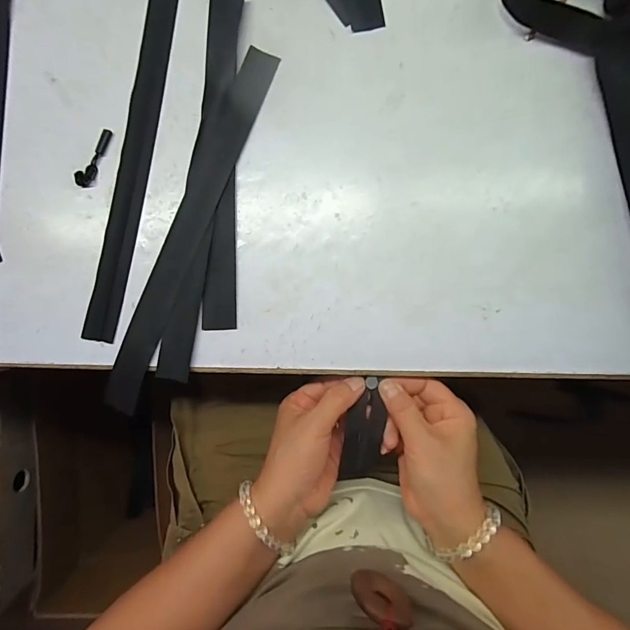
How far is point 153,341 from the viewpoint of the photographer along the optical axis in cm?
33.8

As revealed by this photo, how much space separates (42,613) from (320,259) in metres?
0.794

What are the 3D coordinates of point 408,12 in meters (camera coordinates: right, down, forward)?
(0.083, -0.274, 0.340)

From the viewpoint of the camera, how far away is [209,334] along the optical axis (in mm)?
340

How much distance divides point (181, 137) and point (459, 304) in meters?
0.289

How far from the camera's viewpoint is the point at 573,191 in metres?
0.343

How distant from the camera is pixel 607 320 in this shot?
345mm

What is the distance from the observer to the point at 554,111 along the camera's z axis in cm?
34.4

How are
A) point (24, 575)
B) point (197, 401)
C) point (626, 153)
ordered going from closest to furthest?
point (626, 153) < point (197, 401) < point (24, 575)

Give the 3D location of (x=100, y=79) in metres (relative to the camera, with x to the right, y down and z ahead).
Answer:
(-0.206, -0.226, 0.338)

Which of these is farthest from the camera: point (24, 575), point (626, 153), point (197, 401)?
point (24, 575)

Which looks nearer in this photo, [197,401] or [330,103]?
[330,103]

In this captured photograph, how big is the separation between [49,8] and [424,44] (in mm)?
365

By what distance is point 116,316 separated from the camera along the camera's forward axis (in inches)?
13.42

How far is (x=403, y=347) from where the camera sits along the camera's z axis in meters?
0.346

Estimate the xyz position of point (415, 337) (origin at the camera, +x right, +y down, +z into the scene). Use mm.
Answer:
(83, 17, 347)

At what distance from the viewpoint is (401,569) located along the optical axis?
12.23 inches

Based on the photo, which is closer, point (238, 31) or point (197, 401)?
point (238, 31)

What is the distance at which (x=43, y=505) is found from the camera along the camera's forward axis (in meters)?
0.689

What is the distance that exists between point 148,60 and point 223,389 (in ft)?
1.212

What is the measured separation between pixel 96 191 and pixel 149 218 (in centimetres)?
6.0

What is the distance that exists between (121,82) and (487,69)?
0.333 m

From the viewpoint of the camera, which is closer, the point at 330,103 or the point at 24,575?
the point at 330,103
